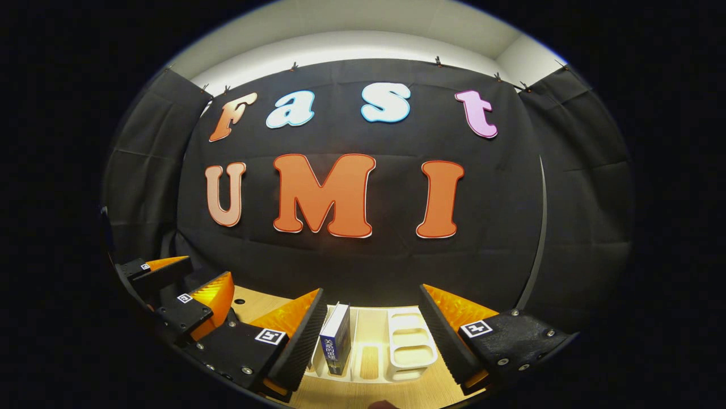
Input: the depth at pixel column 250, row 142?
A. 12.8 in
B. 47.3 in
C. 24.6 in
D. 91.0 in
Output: C
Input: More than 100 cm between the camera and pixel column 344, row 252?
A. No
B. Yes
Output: A
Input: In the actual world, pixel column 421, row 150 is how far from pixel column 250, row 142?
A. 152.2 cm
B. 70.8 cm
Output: B
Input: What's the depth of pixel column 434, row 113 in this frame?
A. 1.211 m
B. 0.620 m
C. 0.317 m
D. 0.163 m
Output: B
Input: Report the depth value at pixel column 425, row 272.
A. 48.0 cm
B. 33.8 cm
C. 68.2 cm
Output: C
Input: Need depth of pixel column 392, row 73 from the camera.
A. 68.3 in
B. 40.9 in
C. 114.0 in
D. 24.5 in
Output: D
